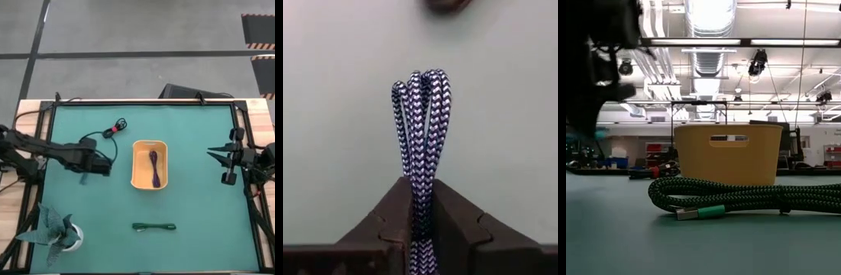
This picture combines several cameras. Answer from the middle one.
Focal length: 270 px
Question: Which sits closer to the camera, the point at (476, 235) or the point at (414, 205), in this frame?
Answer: the point at (476, 235)

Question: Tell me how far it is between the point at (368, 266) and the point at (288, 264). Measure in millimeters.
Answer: about 10 millimetres

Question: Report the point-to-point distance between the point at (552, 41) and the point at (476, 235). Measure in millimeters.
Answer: about 261 millimetres

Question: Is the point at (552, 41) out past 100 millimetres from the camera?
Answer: yes

